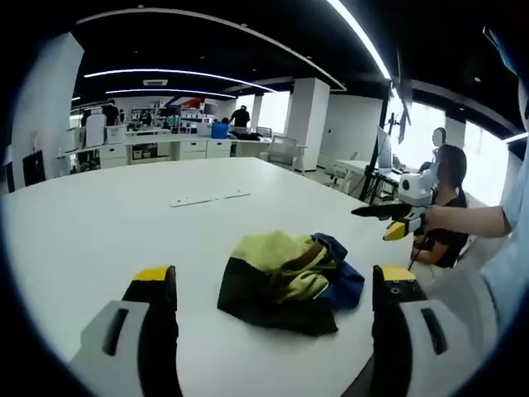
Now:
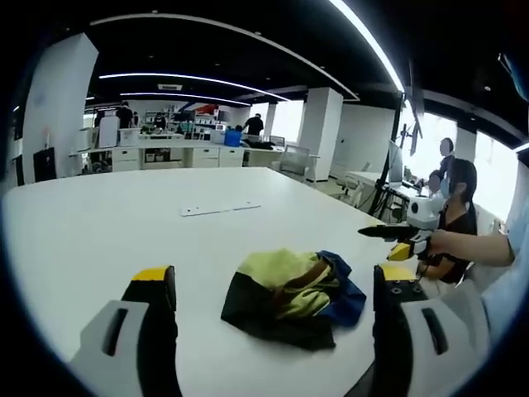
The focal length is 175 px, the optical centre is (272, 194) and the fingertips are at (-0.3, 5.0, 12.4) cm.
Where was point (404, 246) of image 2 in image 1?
[399, 224]
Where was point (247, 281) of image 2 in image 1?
[242, 266]
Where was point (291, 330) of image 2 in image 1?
[291, 316]
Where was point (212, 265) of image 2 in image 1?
[205, 254]
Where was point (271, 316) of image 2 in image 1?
[270, 301]
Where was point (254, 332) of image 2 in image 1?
[252, 319]
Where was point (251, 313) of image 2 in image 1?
[248, 299]
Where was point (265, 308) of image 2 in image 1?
[262, 293]
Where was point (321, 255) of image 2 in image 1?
[316, 238]
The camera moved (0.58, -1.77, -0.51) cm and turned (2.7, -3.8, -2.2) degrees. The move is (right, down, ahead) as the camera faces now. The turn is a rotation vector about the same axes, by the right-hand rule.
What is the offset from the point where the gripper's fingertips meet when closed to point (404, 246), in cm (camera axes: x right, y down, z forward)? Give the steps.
In image 1: (399, 224)
Lens distortion: too large to triangulate
Depth: about 22.6 cm
Right of the camera: about 22.6 cm
Down from the camera: about 8.9 cm
From the fingertips = (right, down, depth) - fingertips = (22.6, 8.9, 22.6) - (-0.3, 5.0, 12.4) = (22.9, 3.9, 10.2) cm
Would the fingertips close on that exact spot? no
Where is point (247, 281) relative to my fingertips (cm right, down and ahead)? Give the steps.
In image 1: (242, 266)
Lens distortion: small
Corrected for the turn = (242, 266) rotated by (-2.7, 3.8, 2.2) degrees = (250, 274)
Parallax in y = 274 - 281 = -7 px, too small to triangulate
Depth: about 24.0 cm
Right of the camera: about -3.8 cm
Down from the camera: about 13.3 cm
From the fingertips = (right, down, depth) - fingertips = (-3.8, 13.3, 24.0) - (-0.3, 5.0, 12.4) = (-3.5, 8.3, 11.6) cm
Would the fingertips close on that exact spot? no
